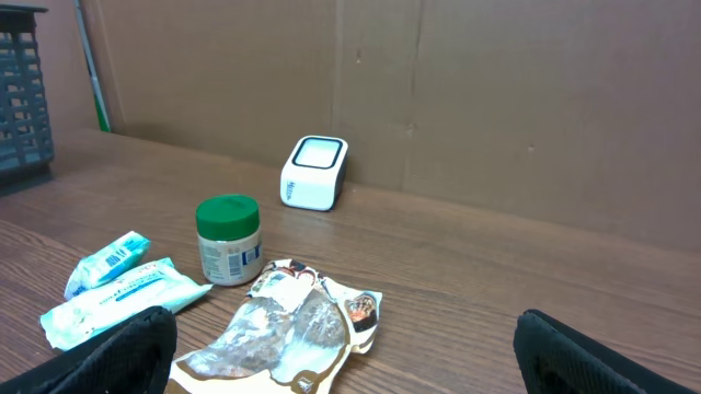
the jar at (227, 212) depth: 14.6 inches.
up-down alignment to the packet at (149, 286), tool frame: Down 6.0 inches.
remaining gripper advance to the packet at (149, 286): 8.0 inches.
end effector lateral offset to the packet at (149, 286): Left 7.6 inches.
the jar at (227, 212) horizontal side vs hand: Left.
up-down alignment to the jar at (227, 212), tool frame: Down 3.9 inches.
